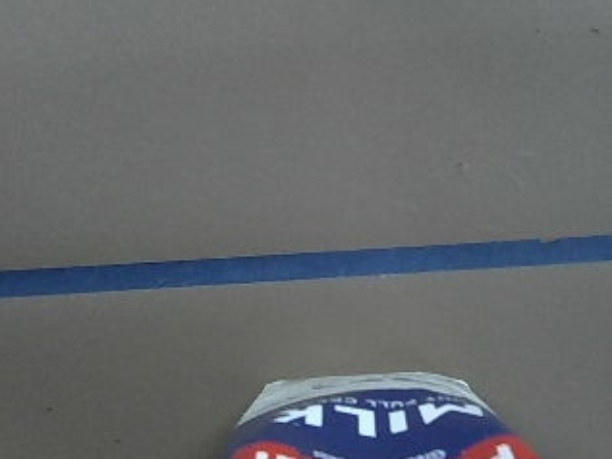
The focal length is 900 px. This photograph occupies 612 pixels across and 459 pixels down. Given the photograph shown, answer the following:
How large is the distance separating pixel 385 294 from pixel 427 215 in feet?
0.109

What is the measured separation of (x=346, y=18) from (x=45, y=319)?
0.521 ft

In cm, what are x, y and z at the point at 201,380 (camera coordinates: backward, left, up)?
(-33.3, 3.8, -5.6)

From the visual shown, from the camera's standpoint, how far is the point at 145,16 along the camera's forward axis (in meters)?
0.341

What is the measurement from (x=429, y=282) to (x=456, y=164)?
1.77 inches

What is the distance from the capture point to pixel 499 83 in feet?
1.093

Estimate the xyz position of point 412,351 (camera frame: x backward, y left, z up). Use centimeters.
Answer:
(-33.0, -3.9, -4.5)

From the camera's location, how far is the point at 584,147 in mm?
331

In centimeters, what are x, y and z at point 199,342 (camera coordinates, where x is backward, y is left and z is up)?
(-33.4, 3.9, -4.2)

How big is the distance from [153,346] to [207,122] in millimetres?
86

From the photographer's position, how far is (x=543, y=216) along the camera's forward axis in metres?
0.330

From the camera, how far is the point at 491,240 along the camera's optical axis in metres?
0.331

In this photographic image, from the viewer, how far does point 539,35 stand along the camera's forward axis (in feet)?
1.094

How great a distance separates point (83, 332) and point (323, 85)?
12.8cm

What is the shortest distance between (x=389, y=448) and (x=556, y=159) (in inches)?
7.22

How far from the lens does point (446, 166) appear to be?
0.333 m

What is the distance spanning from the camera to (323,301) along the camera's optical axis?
332mm

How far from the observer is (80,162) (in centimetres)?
33.9
